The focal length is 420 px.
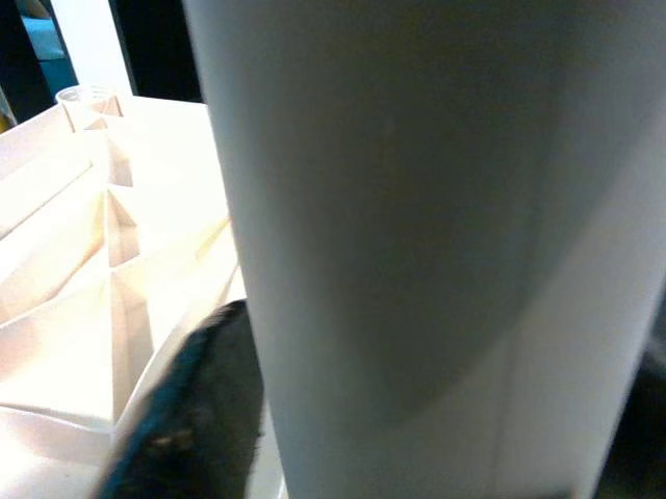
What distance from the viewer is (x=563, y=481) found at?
0.198 ft

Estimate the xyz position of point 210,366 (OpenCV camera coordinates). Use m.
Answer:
(-0.020, 0.020, 0.067)

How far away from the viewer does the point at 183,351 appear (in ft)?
0.23

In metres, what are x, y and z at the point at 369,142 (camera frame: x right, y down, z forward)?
(0.004, -0.011, 0.046)

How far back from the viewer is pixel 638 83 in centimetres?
4.6

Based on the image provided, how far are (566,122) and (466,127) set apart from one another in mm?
11

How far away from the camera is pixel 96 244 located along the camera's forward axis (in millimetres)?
258

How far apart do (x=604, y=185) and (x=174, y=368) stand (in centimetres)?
6.6

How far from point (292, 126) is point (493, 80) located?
0.02m

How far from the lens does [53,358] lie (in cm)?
19.7

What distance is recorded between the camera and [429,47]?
41 mm

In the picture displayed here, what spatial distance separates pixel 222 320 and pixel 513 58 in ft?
0.20

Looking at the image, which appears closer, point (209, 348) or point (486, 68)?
point (486, 68)

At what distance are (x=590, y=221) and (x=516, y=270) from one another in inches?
0.43

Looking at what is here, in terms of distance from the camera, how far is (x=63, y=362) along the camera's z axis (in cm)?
19.8

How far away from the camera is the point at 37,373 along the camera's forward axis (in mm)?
190

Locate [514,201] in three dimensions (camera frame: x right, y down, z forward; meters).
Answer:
(0.021, -0.005, 0.048)

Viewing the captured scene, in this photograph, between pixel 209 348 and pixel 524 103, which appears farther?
pixel 209 348

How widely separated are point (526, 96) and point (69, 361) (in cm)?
22.5

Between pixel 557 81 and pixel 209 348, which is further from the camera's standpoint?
pixel 209 348

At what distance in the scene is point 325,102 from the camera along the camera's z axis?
45mm
